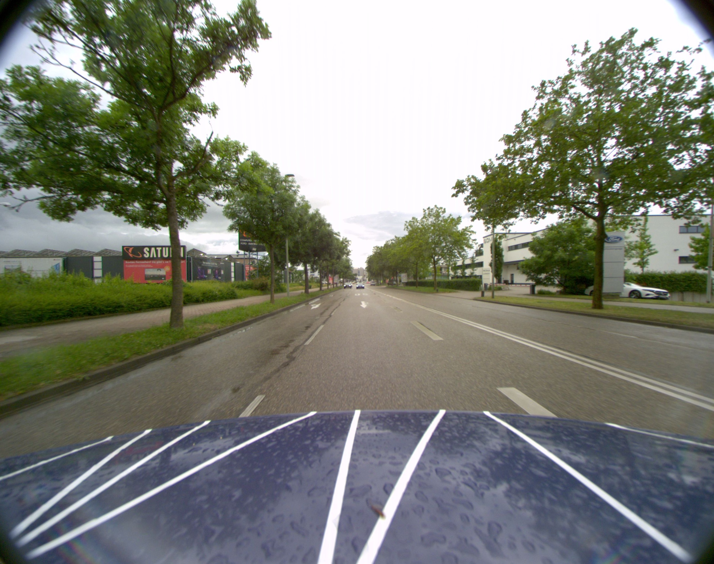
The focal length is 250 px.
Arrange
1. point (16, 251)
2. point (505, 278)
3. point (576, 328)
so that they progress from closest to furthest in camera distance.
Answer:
point (576, 328) → point (16, 251) → point (505, 278)

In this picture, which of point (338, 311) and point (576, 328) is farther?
point (338, 311)

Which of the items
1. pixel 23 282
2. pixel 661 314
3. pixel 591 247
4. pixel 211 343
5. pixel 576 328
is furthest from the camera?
pixel 591 247

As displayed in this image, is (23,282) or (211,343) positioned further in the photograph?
(23,282)

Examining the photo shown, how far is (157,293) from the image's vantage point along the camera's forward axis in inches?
585

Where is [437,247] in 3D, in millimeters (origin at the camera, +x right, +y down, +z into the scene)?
(11119, -5261, 35349)

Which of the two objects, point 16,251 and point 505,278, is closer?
point 16,251

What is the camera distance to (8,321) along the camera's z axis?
8.04 metres

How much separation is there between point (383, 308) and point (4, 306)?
589 inches

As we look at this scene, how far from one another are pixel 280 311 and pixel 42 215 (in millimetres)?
9474

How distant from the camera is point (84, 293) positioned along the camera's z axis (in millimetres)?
11208

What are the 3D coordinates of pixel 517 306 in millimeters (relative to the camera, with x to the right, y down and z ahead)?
(10404, 1423, 16429)

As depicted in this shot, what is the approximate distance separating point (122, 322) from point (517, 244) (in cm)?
5895

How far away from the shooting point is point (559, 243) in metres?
21.4

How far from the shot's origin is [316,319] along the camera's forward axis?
470 inches

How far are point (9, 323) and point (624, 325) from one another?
2140 centimetres

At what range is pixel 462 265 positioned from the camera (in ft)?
243

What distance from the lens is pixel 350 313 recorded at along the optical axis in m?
13.4

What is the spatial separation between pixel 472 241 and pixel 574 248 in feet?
55.3

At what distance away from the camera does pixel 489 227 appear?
14.9 meters

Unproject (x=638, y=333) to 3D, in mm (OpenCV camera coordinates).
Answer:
(9072, 1559, 8113)

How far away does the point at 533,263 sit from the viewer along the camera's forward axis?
21796mm

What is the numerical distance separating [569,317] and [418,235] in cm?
2771
